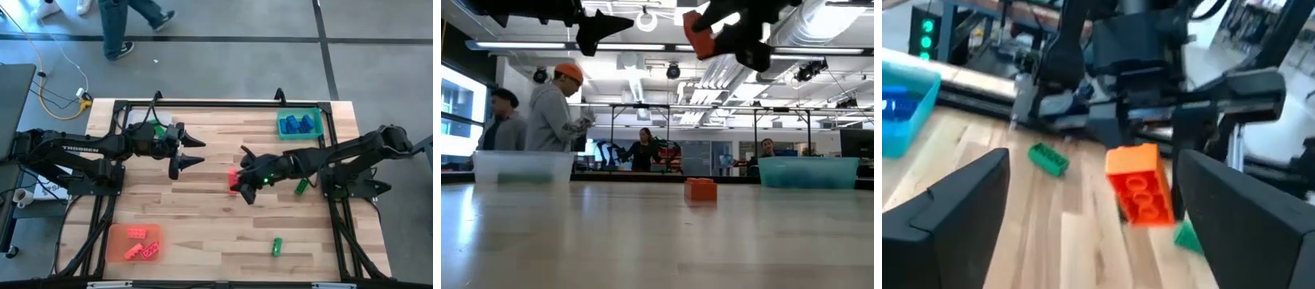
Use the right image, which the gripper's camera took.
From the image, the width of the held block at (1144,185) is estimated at 3.4 centimetres.
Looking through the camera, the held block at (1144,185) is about 21.1 centimetres away.
